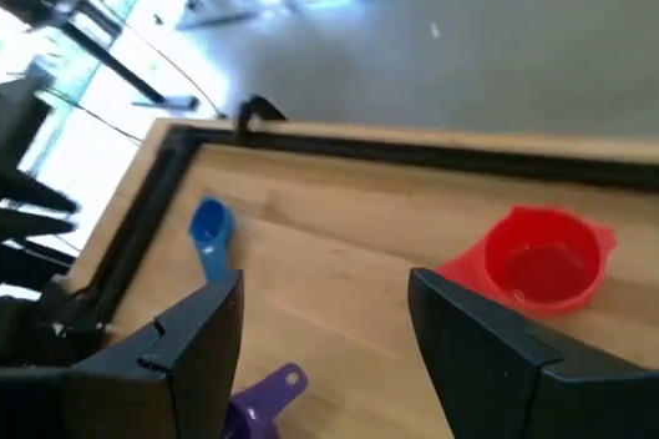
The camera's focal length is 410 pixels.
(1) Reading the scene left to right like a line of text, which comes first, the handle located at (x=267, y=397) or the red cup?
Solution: The handle.
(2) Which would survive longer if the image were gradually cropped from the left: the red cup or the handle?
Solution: The red cup.
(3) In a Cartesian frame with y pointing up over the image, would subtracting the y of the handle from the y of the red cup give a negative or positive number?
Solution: Positive.
